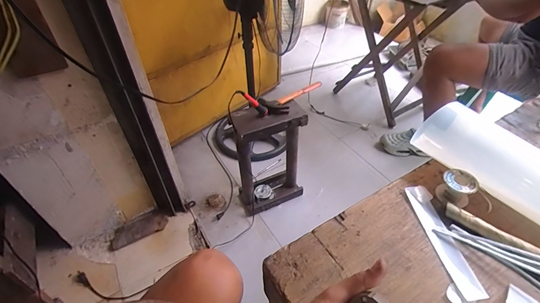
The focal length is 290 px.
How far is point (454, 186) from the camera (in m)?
0.460
